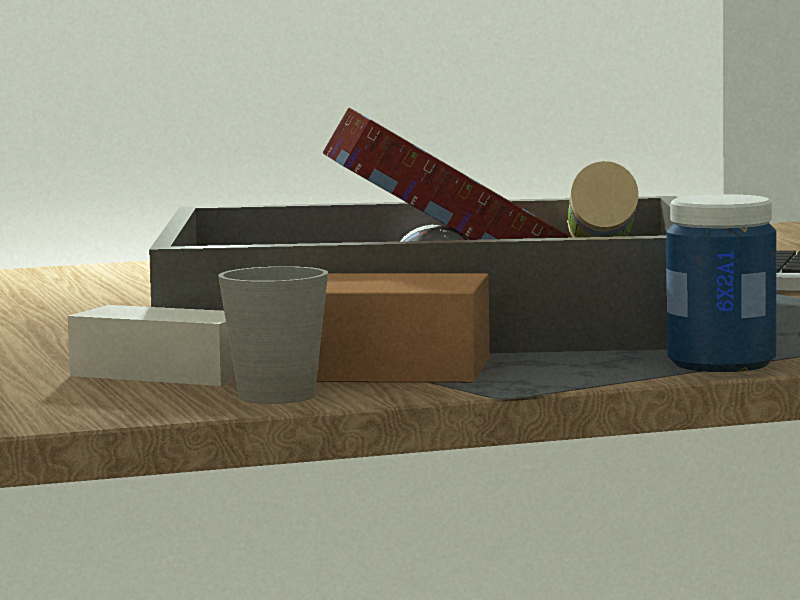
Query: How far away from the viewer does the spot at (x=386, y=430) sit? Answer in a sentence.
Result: The camera sees the spot at (x=386, y=430) at a depth of 1.50 m.
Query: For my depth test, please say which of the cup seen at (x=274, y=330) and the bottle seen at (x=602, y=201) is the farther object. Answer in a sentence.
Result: Between the cup seen at (x=274, y=330) and the bottle seen at (x=602, y=201), the greater distance from the camera belongs to the bottle.
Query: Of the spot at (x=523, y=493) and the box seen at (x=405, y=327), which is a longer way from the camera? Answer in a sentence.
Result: In terms of distance to the camera, between the spot at (x=523, y=493) and the box seen at (x=405, y=327) the larger belongs to the spot at (x=523, y=493).
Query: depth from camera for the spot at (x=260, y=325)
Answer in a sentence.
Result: Along the camera's viewing axis, the spot at (x=260, y=325) is 1.50 m out.
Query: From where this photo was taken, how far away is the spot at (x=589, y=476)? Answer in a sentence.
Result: Measured from the camera, the spot at (x=589, y=476) is 4.96 m away.
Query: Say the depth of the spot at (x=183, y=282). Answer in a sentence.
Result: The spot at (x=183, y=282) lies at roughly 1.66 m from the camera.
